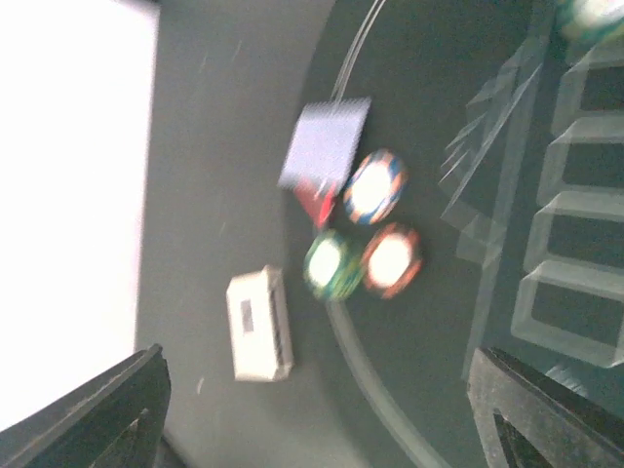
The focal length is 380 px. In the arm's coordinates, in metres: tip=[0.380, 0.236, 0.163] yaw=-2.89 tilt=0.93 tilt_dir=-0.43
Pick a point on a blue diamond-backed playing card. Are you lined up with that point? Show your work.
Blue diamond-backed playing card: at (328, 129)
Where the gripper would land if it went straight down: (530, 313)
Error right in the picture ≈ -0.141 m
Error up in the picture ≈ 0.135 m
Picture right, in the arm's axes = (cos(yaw), sin(yaw)) = (cos(-2.89), sin(-2.89)) = (-0.969, -0.249)
Picture up, in the arm's axes = (-sin(yaw), cos(yaw)) = (0.249, -0.969)
Move = error right × picture right + error up × picture up = -0.141 × (-0.969, -0.249) + 0.135 × (0.249, -0.969) = (0.170, -0.096) m
New position = tip + move = (0.380, 0.236) + (0.170, -0.096) = (0.550, 0.140) m
Length of the move = √(0.170² + (-0.096)²) = 0.195 m
Lined up (within 0.02 m)? 0.195 ≥ 0.02, so no
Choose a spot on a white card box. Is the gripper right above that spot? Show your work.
White card box: at (256, 297)
Where the gripper would land if it went straight down: (530, 313)
Error right in the picture ≈ -0.227 m
Error up in the picture ≈ -0.005 m, ignoring height (the point only appears above the landing spot because of the viewpoint)
Picture right, in the arm's axes = (cos(yaw), sin(yaw)) = (cos(-2.89), sin(-2.89)) = (-0.969, -0.249)
Picture up, in the arm's axes = (-sin(yaw), cos(yaw)) = (0.249, -0.969)
Move = error right × picture right + error up × picture up = -0.227 × (-0.969, -0.249) + (-0.005) × (0.249, -0.969) = (0.219, 0.061) m
New position = tip + move = (0.380, 0.236) + (0.219, 0.061) = (0.599, 0.297) m
Length of the move = √(0.219² + 0.061²) = 0.227 m
Lined up (within 0.02 m)? 0.227 ≥ 0.02, so no
